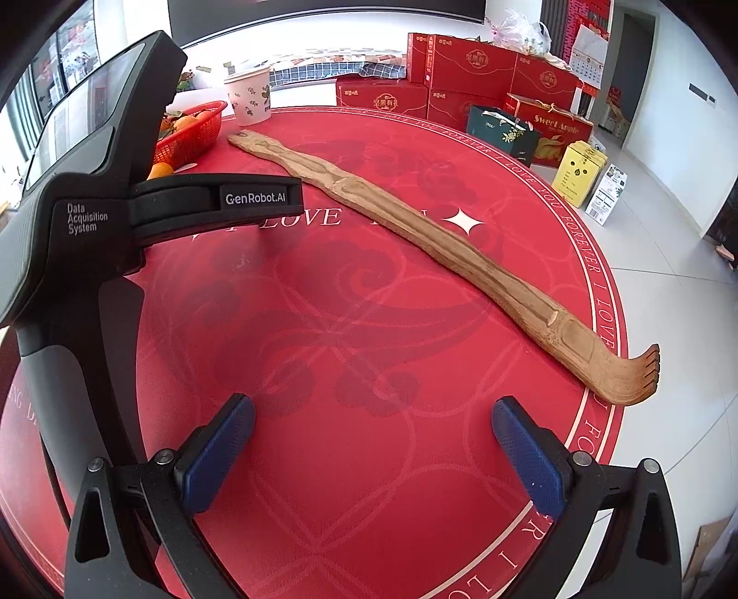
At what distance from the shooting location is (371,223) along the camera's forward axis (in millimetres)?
173

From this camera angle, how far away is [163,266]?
0.158 metres

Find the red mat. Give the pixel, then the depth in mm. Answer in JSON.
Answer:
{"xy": [369, 323], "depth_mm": 133}

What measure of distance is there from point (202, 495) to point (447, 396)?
10.0 cm

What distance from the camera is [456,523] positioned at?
0.277 ft

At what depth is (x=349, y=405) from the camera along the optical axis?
4.42 inches

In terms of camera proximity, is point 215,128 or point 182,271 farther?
point 215,128

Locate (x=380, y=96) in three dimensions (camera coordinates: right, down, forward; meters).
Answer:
(0.040, -0.976, 0.994)

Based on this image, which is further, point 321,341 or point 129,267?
point 321,341

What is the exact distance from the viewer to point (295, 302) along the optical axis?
0.140m

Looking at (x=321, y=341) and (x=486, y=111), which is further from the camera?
(x=486, y=111)

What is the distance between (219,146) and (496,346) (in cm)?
36.7

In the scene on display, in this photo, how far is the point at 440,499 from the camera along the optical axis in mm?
90

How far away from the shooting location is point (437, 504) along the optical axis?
9.0 centimetres

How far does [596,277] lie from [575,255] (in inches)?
0.88

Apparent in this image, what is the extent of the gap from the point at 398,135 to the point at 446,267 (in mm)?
197

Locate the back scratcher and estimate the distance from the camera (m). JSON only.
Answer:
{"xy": [443, 258], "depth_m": 0.148}

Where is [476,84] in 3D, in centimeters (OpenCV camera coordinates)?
(46.6, -103.1, 89.4)

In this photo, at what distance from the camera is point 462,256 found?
14.6cm
